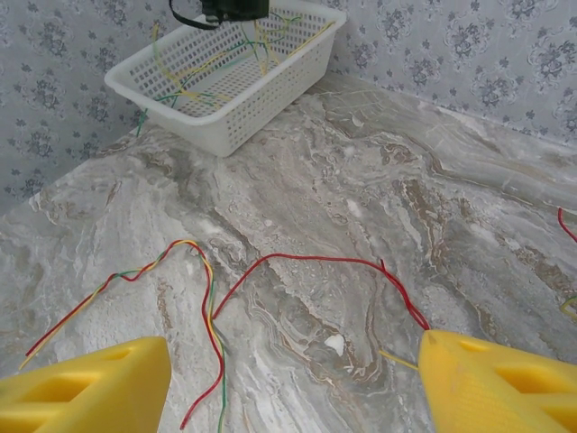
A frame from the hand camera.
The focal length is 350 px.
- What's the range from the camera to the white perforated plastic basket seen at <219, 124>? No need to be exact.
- 47 cm
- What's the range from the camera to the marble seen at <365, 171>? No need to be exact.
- 50 cm
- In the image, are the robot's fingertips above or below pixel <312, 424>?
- Above
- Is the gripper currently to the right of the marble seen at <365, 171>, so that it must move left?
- Nope
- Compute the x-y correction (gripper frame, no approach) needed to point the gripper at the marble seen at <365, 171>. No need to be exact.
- Right by 11 cm, then down by 8 cm
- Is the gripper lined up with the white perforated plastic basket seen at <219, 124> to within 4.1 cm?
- Nope
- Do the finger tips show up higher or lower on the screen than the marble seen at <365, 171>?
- Lower
